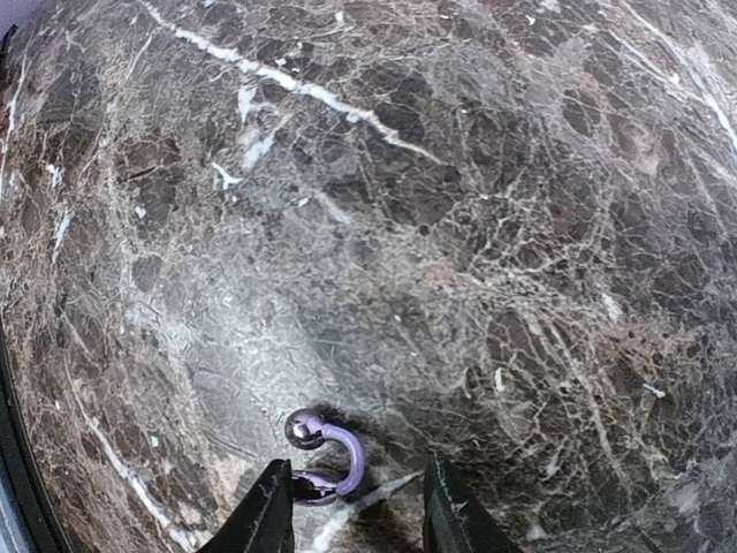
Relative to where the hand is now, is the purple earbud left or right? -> left
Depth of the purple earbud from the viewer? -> 10.6 cm
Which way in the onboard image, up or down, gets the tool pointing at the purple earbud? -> down
